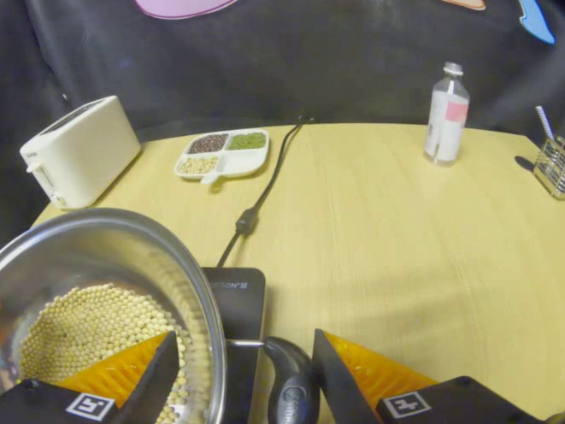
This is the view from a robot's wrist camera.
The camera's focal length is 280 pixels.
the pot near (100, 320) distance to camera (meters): 0.19
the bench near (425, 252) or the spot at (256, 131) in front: bench near (425, 252)
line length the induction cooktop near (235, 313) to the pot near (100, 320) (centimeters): 13
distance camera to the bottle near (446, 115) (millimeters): 350
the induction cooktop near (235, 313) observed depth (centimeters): 21
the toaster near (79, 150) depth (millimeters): 349
